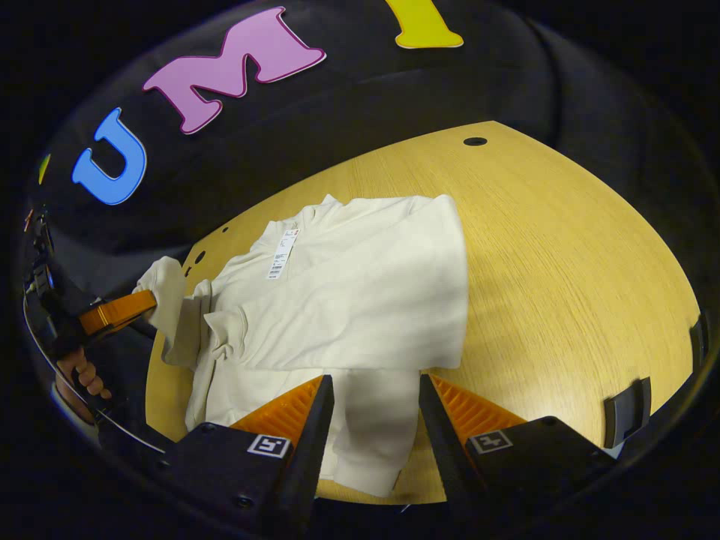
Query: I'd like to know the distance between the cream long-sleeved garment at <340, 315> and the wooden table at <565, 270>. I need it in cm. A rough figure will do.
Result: 27
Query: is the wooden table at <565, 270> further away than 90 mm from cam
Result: yes
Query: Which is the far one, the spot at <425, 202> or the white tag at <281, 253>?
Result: white tag at <281, 253>
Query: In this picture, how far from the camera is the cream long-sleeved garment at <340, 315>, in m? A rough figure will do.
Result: 0.27
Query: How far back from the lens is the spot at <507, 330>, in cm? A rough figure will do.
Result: 20
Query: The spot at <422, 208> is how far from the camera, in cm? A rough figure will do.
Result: 31
